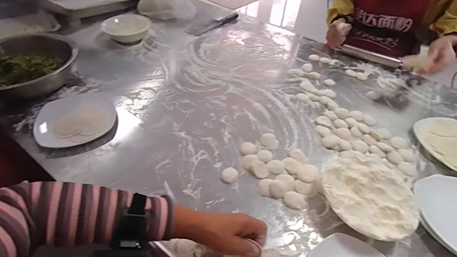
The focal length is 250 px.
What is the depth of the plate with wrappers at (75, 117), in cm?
63.6
